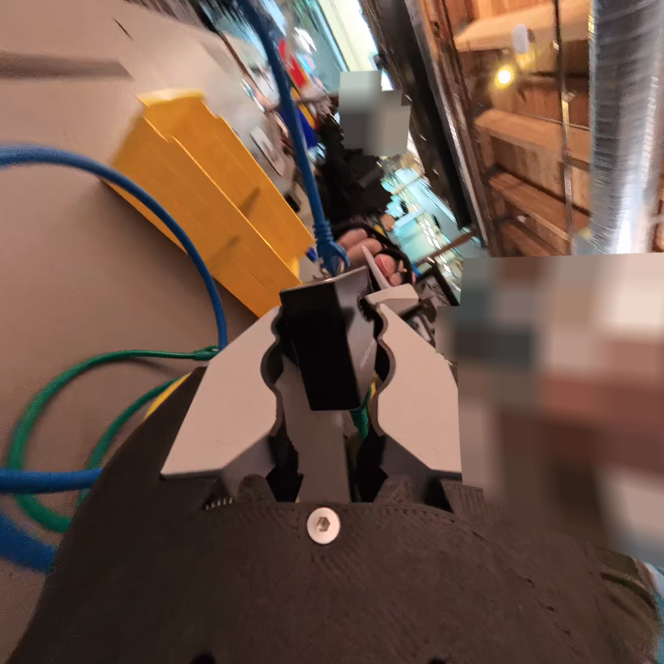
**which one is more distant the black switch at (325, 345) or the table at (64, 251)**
The table.

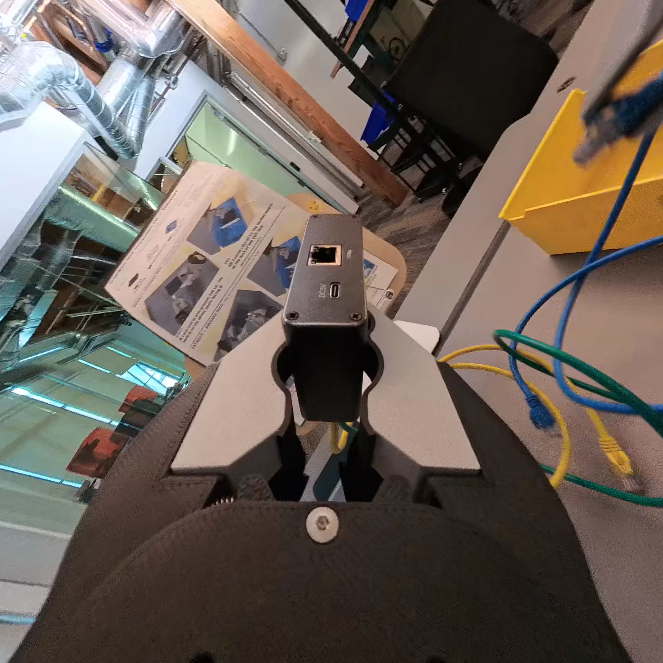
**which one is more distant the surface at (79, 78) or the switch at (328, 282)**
The surface at (79, 78).

